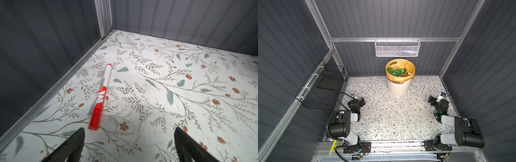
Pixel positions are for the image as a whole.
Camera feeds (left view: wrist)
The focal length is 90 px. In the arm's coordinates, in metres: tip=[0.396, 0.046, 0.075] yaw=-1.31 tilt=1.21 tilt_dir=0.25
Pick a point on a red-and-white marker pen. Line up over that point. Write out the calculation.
Red-and-white marker pen: pixel (101, 97)
Spot straight below the gripper: (127, 145)
Gap right in the image ≈ -0.051 m
Gap up in the image ≈ 0.072 m
Image right, in the arm's axes = (cos(yaw), sin(yaw)) = (cos(-1.31), sin(-1.31)) = (0.258, -0.966)
Image up, in the arm's axes = (-sin(yaw), cos(yaw)) = (0.966, 0.258)
Move = gap right * image right + gap up * image up = -0.051 * (0.258, -0.966) + 0.072 * (0.966, 0.258) = (0.056, 0.068) m
Goal = tip + move = (0.396, 0.046) + (0.056, 0.068) = (0.452, 0.114) m
Length of the move = sqrt(0.056^2 + 0.068^2) = 0.088 m
Lined up before moving (within 0.02 m)? 0.088 >= 0.02, so no
